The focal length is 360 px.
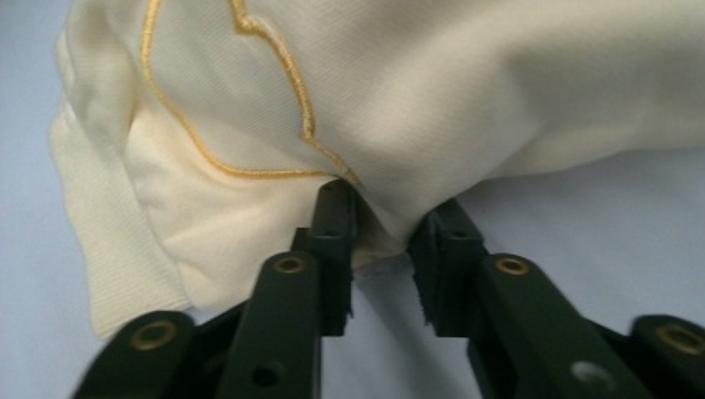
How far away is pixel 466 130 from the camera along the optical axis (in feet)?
0.234

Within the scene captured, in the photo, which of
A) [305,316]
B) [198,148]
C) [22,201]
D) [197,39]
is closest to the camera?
[305,316]

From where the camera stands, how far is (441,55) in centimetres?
6.6

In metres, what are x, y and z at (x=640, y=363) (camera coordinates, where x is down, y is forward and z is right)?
(0.025, 0.054, 0.044)

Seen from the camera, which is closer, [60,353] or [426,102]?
[426,102]

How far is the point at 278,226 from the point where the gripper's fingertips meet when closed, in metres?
0.032

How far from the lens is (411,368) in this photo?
110 millimetres

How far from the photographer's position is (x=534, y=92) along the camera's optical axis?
0.069 meters

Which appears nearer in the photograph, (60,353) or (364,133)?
(364,133)

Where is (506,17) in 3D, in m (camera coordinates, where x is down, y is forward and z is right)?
(-0.032, 0.064, 0.028)

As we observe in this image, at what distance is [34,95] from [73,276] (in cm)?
9.1

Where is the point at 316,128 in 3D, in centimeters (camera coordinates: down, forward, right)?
(-1.6, 8.1, -0.8)

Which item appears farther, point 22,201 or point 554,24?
point 22,201

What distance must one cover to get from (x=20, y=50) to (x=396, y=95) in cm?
19.4

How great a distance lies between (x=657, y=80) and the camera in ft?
0.225

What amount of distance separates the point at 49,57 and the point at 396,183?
18.2 cm

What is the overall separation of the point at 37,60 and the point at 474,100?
0.651ft

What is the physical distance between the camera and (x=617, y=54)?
6.3 cm

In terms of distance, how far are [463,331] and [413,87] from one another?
51 millimetres

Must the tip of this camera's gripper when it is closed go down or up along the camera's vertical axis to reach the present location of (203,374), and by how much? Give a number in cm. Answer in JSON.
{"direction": "down", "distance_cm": 2.1}

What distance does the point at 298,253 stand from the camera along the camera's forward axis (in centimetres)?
7.2

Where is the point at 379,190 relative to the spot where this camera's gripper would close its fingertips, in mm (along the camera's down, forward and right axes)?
(-9, -29, -2)

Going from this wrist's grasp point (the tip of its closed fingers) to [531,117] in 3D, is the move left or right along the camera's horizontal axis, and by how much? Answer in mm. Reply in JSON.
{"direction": "right", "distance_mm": 28}

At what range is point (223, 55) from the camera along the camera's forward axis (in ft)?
0.273

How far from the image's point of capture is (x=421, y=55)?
0.222 ft

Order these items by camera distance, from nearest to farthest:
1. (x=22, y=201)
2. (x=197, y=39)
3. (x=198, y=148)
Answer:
(x=197, y=39) < (x=198, y=148) < (x=22, y=201)

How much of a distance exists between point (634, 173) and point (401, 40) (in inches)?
4.01
